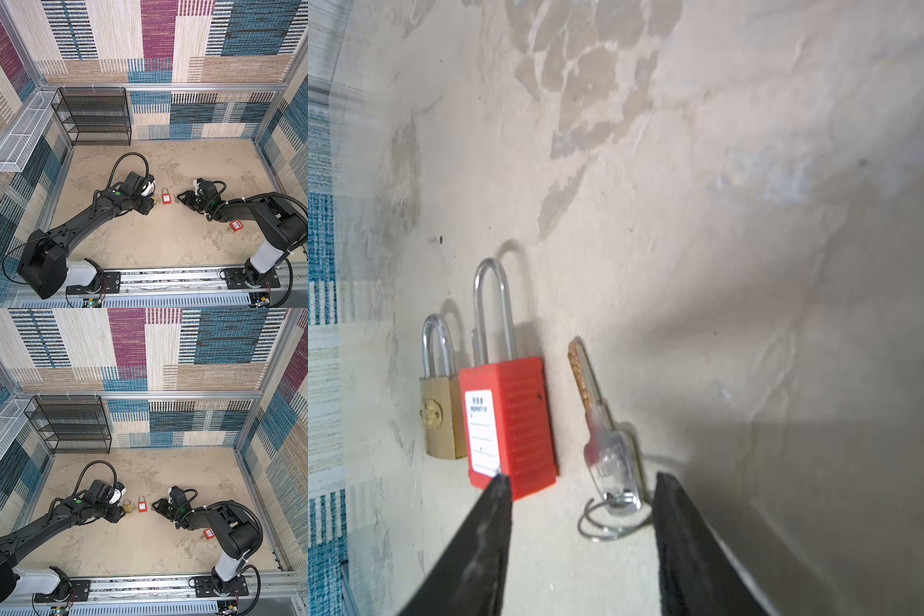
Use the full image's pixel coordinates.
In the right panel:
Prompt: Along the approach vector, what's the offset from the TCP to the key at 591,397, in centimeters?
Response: about 4 cm

